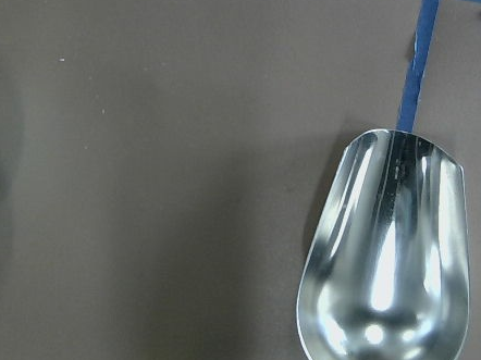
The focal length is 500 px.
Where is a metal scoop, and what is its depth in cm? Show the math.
Position in the image: (383, 308)
Opposite edges: (308, 256), (467, 256)
Size in the image = 467 − 308 = 159 px
Actual size ≈ 9.5 cm
Distance = focal length × actual size ÷ size in the image = 500 × 9.5 ÷ 159 = 29.9 cm
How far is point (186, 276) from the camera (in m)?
0.322
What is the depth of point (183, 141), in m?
0.315
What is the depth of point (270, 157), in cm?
31.5
